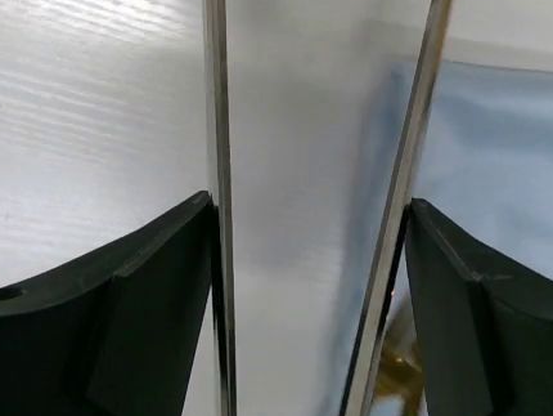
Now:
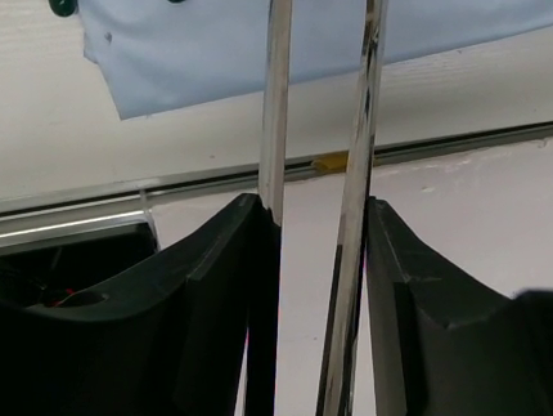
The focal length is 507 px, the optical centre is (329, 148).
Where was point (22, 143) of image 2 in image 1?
out of view
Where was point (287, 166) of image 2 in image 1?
out of view
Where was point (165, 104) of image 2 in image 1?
out of view
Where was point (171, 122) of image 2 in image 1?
out of view
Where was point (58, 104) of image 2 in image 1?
out of view
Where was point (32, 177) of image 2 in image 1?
out of view
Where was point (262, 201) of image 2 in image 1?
on the gripper
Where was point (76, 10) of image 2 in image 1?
out of view
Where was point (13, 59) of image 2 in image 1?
out of view
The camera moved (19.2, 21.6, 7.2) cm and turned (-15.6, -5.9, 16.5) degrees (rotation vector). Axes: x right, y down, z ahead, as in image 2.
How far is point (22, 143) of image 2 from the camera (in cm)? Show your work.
Match in image 1: out of view, so can't triangulate
Depth by eye ≈ 29.3 cm
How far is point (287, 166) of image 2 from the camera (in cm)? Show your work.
Match in image 1: out of view, so can't triangulate
Depth by eye ≈ 34.1 cm
